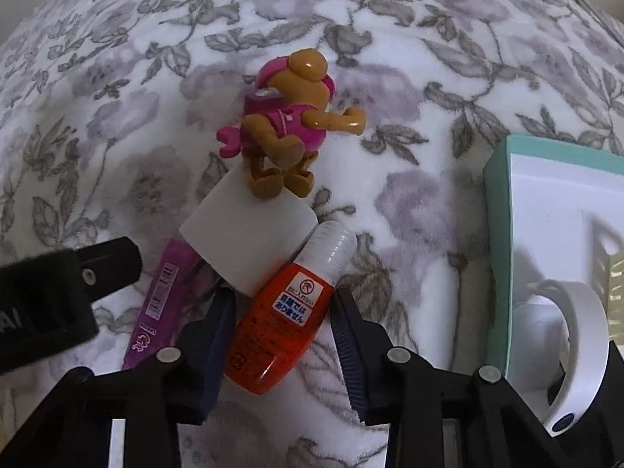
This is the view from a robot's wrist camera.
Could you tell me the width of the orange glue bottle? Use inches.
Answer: Around 1.0 inches.
